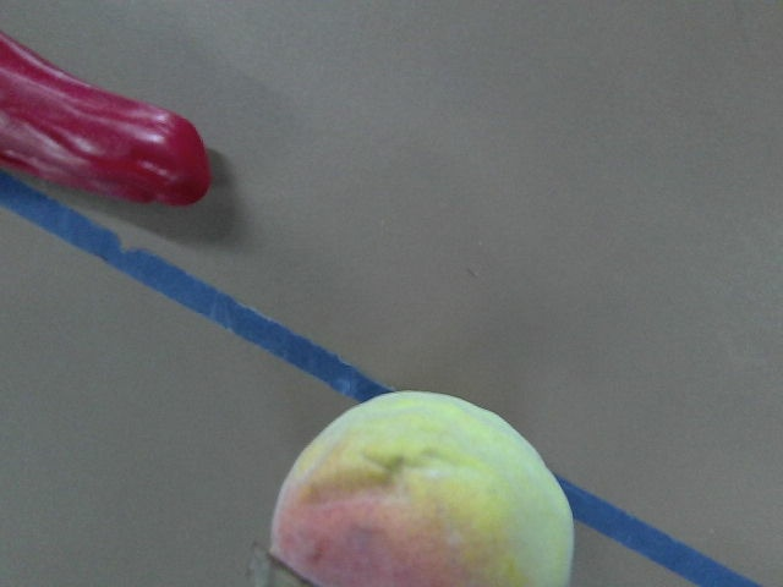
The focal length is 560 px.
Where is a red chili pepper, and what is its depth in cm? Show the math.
Pixel: (71, 133)
Opposite edges: (69, 185), (112, 93)
Size in pixels = √((112 - 69)² + (185 - 93)²) = 102 px
Physical size ≈ 2.8 cm
Distance = focal length × physical size / size in pixels = 560 × 2.8 / 102 = 15.4 cm
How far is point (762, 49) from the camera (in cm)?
17.1
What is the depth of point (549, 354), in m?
0.180
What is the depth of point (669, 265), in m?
0.178
